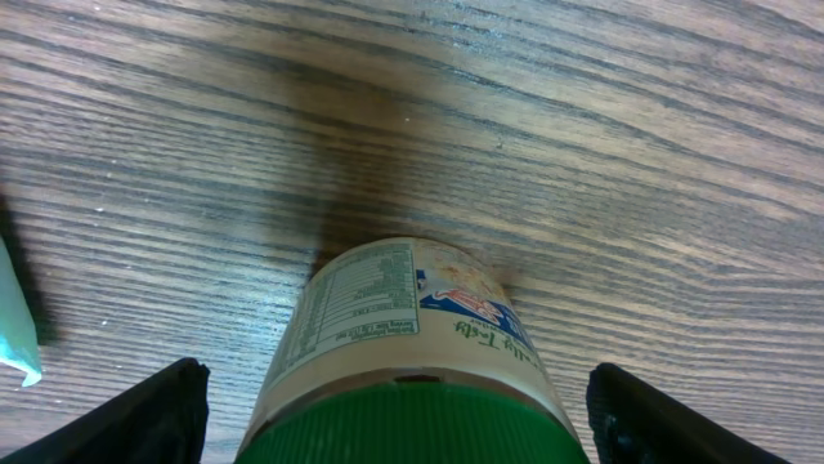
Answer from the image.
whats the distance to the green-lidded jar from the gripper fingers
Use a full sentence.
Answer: The gap between the jaw tips and the green-lidded jar is about 0.034 meters.
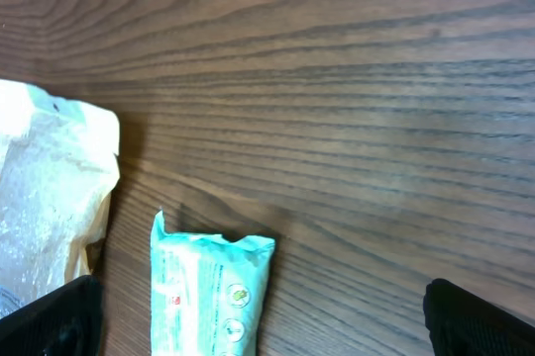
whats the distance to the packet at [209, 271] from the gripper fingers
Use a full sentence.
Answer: The gap between the jaw tips and the packet at [209, 271] is about 0.084 meters.
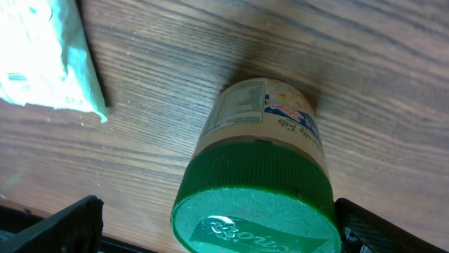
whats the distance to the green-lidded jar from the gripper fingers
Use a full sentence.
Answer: The gap between the jaw tips and the green-lidded jar is about 0.020 meters.
